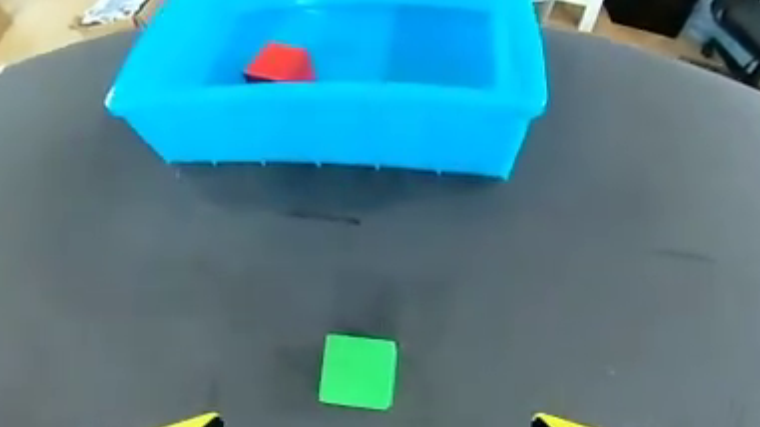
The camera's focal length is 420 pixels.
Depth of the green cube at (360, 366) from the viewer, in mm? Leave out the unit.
168

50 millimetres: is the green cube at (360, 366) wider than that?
no

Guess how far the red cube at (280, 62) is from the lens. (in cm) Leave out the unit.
22

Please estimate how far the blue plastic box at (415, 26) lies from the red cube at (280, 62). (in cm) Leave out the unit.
10

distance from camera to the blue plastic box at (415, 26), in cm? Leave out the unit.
26

